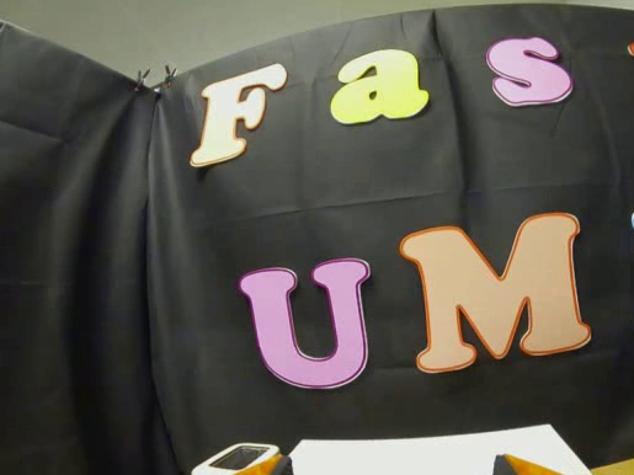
Give the depth of the spot at (x=541, y=421) relative to the camera.
=> 23.7 inches.
Farther one, the spot at (x=201, y=362) or the spot at (x=472, y=261)?
=> The spot at (x=201, y=362).
Need to know how much deeper the spot at (x=314, y=70) is than the spot at (x=591, y=284).
=> 13.8 inches.
Tell me the distance between the camera and the spot at (x=367, y=341).
=> 30.2 inches.
depth from camera for the spot at (x=129, y=447)
=> 30.6 inches.
The spot at (x=541, y=421) from the spot at (x=129, y=447), distance?
=> 37.9 inches.
Give me the direct distance from the spot at (x=591, y=284) to the spot at (x=201, y=362).
=> 35.8 inches.
